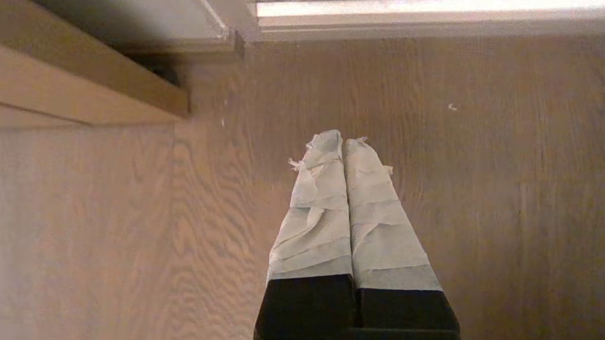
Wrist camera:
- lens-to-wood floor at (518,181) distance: 58.8cm
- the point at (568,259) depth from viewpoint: 58.1cm
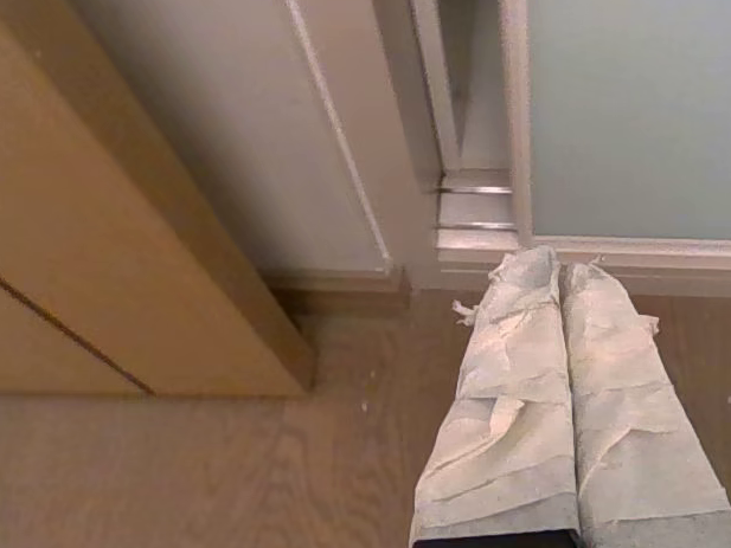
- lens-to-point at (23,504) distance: 79.0cm
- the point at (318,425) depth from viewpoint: 76.7cm
